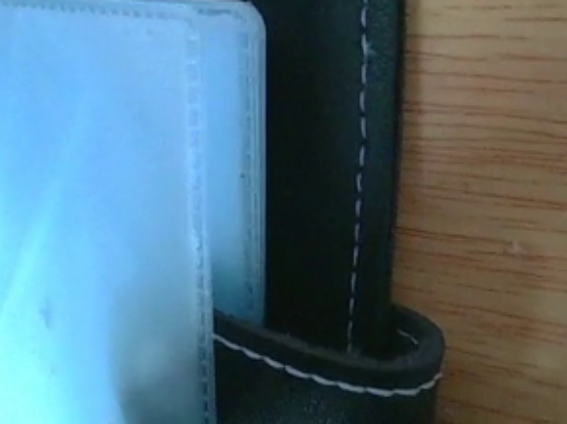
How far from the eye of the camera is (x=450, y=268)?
87 millimetres

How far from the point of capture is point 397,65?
0.265 feet

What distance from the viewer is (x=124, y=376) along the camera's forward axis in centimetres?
9.6

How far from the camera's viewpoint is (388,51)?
8.0 cm

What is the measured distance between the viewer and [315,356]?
0.260 feet

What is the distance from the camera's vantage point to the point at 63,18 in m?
0.09

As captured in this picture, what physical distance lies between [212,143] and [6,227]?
0.04m

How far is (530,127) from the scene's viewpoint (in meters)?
0.08

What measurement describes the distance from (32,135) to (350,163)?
0.132 feet

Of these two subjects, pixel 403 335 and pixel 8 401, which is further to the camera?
pixel 8 401

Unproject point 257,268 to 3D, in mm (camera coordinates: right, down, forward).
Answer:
(-3, 6, 86)

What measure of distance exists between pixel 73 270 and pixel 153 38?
0.03 m

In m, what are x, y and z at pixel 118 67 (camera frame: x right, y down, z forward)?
(-0.018, -0.016, 0.085)

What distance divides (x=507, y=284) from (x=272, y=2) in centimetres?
4.0

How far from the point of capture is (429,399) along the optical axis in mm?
80

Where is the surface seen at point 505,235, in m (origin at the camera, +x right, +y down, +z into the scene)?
(0.024, 0.003, 0.083)

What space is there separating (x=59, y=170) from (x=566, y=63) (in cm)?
5.9

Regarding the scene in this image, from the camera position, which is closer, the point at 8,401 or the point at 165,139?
the point at 165,139

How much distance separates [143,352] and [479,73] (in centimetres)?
5.1

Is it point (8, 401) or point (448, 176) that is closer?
point (448, 176)

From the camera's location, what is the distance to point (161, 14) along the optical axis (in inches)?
3.18
